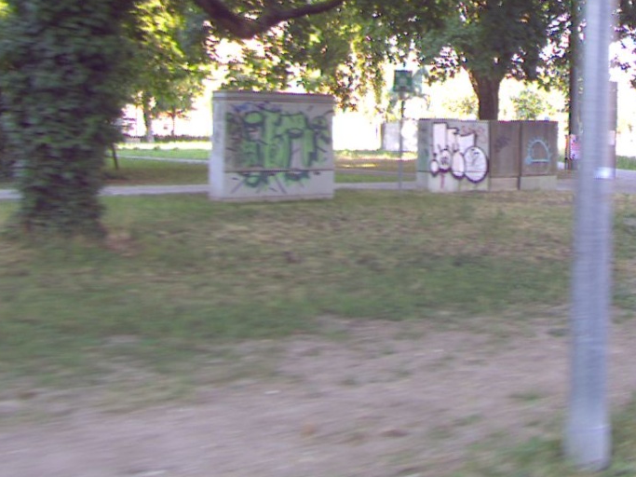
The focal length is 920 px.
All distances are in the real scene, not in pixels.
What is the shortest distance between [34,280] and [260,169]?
728cm

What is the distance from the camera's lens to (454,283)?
8069 millimetres

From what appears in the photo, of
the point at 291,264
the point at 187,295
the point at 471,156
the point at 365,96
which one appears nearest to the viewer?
the point at 187,295

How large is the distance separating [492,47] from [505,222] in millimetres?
2980

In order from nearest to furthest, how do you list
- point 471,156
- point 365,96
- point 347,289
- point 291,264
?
1. point 347,289
2. point 291,264
3. point 471,156
4. point 365,96

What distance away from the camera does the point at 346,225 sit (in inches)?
435

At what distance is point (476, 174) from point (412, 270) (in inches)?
380

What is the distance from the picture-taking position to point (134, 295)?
23.7 ft

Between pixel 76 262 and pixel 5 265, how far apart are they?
55 centimetres

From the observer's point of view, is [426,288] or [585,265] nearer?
[426,288]

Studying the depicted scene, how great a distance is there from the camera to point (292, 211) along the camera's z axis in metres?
12.5

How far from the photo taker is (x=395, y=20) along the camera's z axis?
629 inches

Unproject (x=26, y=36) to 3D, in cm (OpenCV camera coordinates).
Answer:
(-267, -181, 884)

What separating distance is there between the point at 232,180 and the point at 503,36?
4.61 m

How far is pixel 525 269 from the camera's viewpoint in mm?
8766

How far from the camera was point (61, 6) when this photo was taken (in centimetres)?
868

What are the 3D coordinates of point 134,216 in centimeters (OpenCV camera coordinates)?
(-203, -26, 1083)

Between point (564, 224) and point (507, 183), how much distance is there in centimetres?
683

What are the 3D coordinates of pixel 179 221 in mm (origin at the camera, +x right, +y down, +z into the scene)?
(-1528, -202, 10690)

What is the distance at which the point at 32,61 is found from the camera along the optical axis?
8916 mm

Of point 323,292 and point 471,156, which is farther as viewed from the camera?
point 471,156

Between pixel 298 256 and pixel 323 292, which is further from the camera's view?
pixel 298 256

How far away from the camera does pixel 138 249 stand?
8.81m
